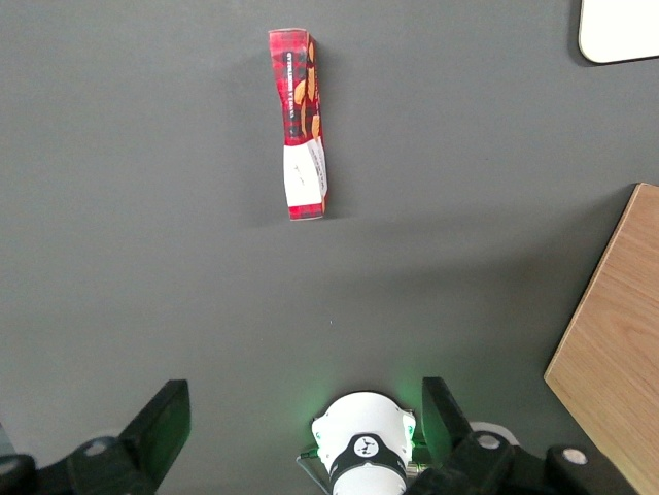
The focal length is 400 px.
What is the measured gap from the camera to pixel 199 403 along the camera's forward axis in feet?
2.35

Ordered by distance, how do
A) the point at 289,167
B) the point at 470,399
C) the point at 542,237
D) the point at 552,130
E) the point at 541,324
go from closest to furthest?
the point at 289,167
the point at 552,130
the point at 542,237
the point at 541,324
the point at 470,399

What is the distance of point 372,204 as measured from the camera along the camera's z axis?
1.925 ft

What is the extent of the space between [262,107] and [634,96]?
500mm

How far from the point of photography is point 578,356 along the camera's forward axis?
1.966ft

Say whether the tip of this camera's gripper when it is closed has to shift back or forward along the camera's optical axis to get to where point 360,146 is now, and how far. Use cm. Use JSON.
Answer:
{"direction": "forward", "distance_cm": 39.4}

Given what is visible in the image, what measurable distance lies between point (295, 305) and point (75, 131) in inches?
15.80

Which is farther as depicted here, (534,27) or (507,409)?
(507,409)

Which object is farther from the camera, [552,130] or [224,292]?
[224,292]

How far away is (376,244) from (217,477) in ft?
1.87

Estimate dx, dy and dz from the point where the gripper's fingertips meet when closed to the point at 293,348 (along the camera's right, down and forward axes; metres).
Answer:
(-0.053, 0.108, 0.512)

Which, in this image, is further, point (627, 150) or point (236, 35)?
point (627, 150)

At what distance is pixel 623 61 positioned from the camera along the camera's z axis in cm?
51.7

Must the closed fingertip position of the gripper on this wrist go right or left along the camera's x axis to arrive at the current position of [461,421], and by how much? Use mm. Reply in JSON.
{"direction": "right", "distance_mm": 50}

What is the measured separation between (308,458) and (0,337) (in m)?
0.58

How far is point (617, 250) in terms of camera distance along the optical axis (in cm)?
57.4

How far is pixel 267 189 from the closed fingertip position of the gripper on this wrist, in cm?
44.8

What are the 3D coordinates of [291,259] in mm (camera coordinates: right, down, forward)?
(-62, 10, 618)

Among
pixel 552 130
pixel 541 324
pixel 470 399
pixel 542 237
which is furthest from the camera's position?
pixel 470 399

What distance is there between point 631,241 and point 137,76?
70.8 cm

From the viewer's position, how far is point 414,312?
651 millimetres

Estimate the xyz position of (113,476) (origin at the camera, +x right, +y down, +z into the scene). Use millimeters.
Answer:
(-49, 50, 89)

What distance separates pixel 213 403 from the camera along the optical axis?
71.8 cm

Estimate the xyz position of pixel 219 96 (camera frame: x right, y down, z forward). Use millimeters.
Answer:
(-151, -210, 535)

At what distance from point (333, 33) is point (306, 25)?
3.5 cm

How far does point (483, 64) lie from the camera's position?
521 millimetres

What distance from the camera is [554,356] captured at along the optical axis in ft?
2.16
